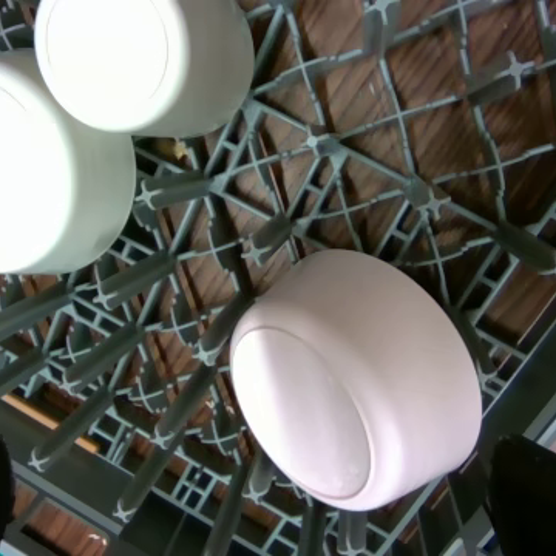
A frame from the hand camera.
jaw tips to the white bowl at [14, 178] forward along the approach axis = 14.7 cm
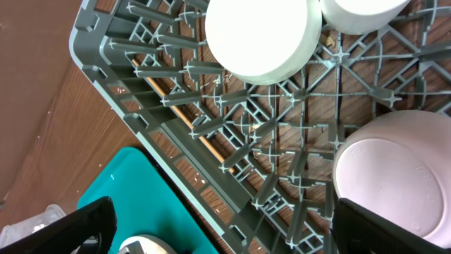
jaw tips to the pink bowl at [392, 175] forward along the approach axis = 7.4 cm
